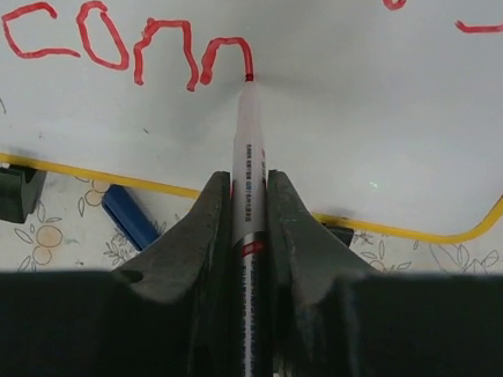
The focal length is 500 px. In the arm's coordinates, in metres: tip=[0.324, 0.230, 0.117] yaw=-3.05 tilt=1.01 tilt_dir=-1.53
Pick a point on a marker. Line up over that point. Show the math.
Marker: pixel (252, 342)
Spot straight below the gripper: (249, 183)
Error right in the image ≈ -0.003 m
Error up in the image ≈ -0.028 m
Image right, in the arm's axes = (cos(yaw), sin(yaw)) = (cos(-3.05), sin(-3.05)) = (-0.996, -0.091)
Image up, in the arm's axes = (-sin(yaw), cos(yaw)) = (0.091, -0.996)
Move = error right · image right + error up · image up = -0.003 · (-0.996, -0.091) + (-0.028) · (0.091, -0.996) = (0.000, 0.028) m
Target = tip + move = (0.324, 0.230) + (0.000, 0.028) = (0.324, 0.258) m
Distance to move = √(0.000² + 0.028²) = 0.028 m
Lined up before moving (within 0.02 m)? 0.028 ≥ 0.02, so no
